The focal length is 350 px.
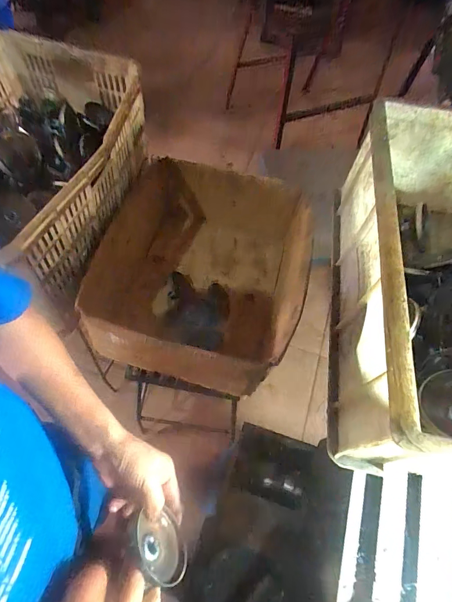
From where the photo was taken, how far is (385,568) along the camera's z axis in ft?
1.22

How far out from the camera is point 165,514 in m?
0.40

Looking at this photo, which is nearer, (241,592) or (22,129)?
(241,592)

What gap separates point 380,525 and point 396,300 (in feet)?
0.83

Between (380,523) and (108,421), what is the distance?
1.049 ft

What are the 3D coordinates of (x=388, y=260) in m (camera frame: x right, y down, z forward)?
(0.160, -0.040, 0.366)

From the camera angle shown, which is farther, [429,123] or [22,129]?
[22,129]

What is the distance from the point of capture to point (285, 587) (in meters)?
0.49

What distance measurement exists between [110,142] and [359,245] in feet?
1.55

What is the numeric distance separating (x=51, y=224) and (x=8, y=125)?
26.5cm

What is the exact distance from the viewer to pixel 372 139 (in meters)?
0.50

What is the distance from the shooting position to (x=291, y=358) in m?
1.52

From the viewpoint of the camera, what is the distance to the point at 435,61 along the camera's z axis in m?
1.82

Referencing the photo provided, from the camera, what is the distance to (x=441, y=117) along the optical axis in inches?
19.98

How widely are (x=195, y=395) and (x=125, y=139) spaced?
96.6cm

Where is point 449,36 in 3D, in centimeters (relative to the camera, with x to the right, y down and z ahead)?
(95.2, -113.4, 163.3)

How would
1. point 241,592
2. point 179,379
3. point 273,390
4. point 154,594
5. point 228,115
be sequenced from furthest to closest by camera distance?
point 228,115 > point 273,390 > point 179,379 > point 241,592 > point 154,594

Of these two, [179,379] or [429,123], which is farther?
[179,379]

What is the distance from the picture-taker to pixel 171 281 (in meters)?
0.82

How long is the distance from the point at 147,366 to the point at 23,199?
385 mm

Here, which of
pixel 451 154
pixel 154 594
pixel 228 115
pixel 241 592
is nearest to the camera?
pixel 154 594

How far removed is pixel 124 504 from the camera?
36.6 cm

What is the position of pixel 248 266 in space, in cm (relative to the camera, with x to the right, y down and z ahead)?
(5.9, -9.4, 97.0)
